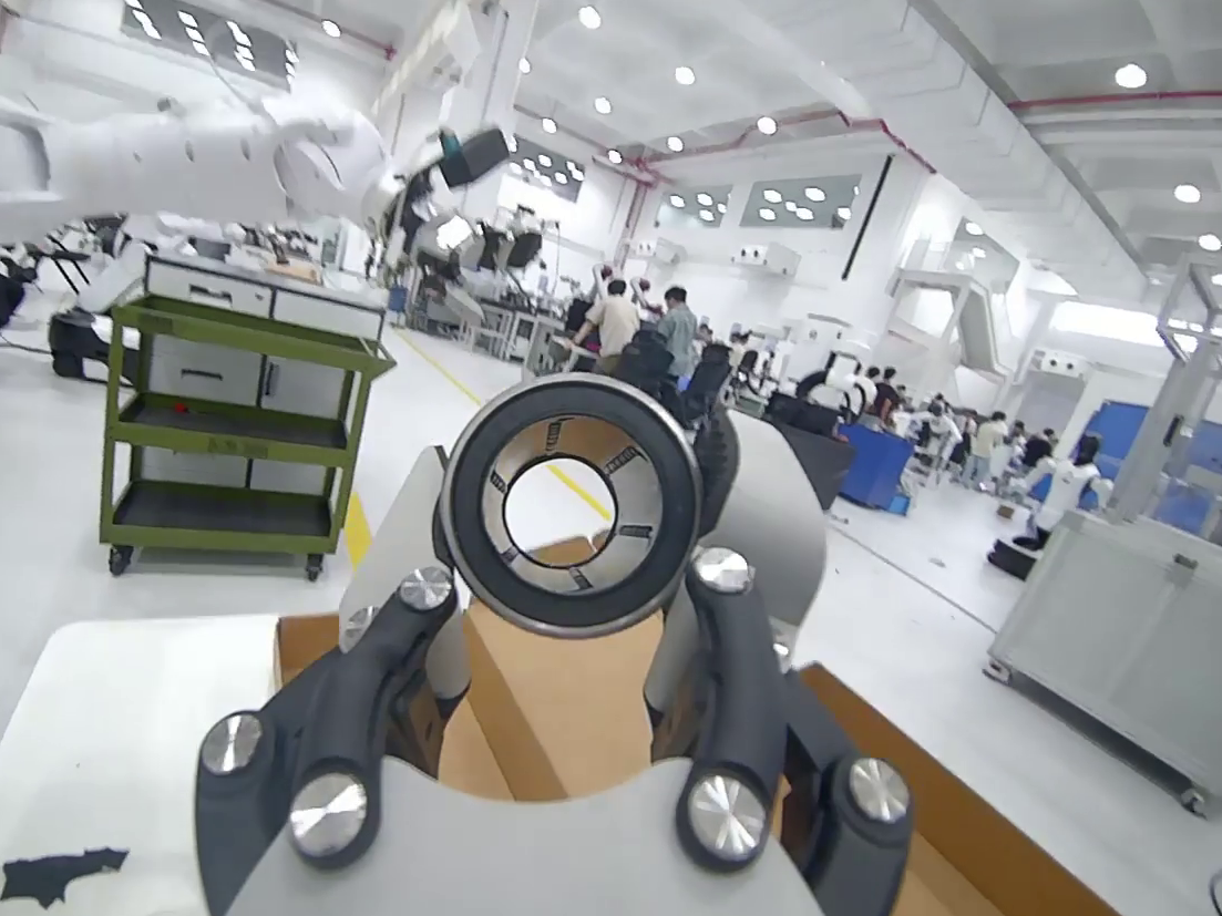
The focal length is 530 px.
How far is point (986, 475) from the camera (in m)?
5.38
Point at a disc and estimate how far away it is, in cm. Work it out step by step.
Position in the image: (645, 480)
Edge pixels: (549, 633), (592, 375)
Size in the image = √((592 − 549)² + (633 − 375)²) = 262 px
Real size ≈ 5.1 cm
Distance from the camera = focal length × real size ÷ size in the image = 530 × 5.1 ÷ 262 = 10.3 cm
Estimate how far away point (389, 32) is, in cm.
596.7
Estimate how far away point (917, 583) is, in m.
3.26
